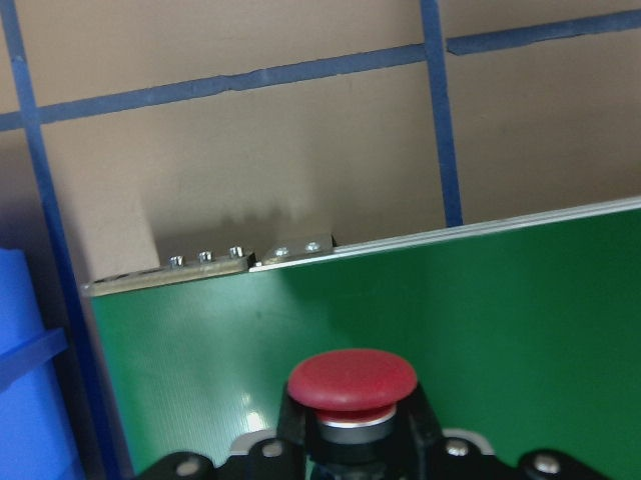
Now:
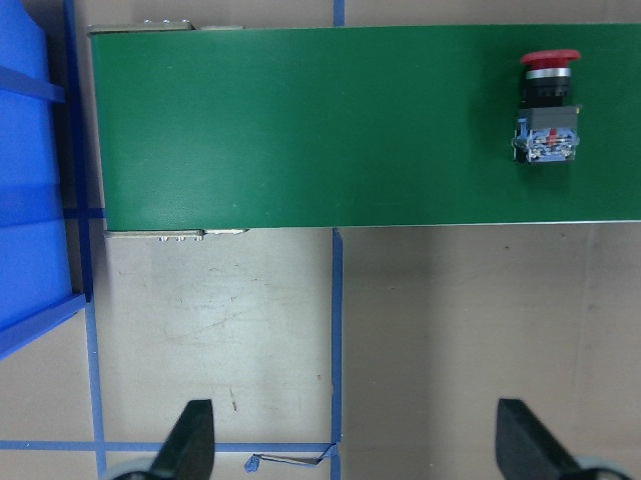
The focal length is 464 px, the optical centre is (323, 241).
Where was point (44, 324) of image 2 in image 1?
out of view
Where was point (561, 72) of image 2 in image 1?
out of view
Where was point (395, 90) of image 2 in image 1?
[583, 310]
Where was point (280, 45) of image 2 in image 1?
[391, 271]
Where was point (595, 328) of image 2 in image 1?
out of view
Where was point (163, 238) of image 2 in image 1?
out of view
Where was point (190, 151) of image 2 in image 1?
hidden
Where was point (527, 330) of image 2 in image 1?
out of view
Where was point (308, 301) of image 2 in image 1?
out of view
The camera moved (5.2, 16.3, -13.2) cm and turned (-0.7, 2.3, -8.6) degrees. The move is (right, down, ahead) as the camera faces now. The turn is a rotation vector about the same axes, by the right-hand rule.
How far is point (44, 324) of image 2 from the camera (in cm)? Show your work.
In image 1: out of view, so can't triangulate
Estimated depth ≈ 38.0 cm
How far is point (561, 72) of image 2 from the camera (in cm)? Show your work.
In image 1: out of view, so can't triangulate
Estimated depth ≈ 33.6 cm
